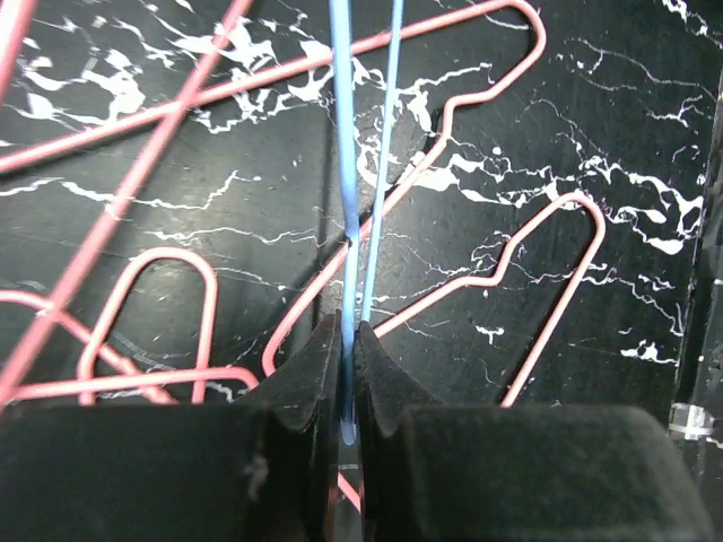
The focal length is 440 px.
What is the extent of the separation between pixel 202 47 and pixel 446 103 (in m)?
0.112

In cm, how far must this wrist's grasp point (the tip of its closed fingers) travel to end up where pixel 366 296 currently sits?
5.2

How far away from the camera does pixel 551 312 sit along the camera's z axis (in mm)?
233

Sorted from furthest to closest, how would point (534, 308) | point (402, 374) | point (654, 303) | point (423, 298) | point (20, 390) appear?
point (654, 303), point (534, 308), point (423, 298), point (20, 390), point (402, 374)

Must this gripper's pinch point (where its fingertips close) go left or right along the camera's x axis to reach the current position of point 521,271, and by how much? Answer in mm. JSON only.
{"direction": "right", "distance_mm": 88}

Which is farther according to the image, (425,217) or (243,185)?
(425,217)

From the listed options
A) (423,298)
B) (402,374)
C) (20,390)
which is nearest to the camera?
(402,374)

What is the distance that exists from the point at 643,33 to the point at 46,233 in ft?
1.046

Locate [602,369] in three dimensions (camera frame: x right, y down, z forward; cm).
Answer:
(13.8, 5.3, 24.3)

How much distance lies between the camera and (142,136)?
176 mm

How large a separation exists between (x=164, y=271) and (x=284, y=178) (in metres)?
0.063

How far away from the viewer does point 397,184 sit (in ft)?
0.682

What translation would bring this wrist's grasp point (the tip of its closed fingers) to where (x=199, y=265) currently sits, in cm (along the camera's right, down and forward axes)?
(-5.8, -2.2, 2.3)

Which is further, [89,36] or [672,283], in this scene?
[672,283]

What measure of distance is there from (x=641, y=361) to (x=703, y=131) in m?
0.145

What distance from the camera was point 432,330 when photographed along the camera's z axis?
0.213m

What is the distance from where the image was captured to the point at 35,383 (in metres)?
0.166

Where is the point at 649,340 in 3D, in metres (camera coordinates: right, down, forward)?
(0.171, 0.038, 0.253)

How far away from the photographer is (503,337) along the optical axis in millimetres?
224

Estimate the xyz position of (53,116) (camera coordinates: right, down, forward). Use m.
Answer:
(-0.115, -0.060, 0.167)

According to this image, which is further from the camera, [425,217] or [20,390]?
[425,217]

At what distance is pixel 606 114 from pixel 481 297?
0.419 ft

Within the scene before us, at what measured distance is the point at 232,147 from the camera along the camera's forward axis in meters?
0.186

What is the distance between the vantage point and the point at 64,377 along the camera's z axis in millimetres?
169

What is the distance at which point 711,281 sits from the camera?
10.72 inches

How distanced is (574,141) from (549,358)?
11.7 centimetres

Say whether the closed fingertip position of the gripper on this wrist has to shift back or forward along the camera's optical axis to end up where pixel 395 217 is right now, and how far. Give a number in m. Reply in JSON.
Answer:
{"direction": "forward", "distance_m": 0.058}
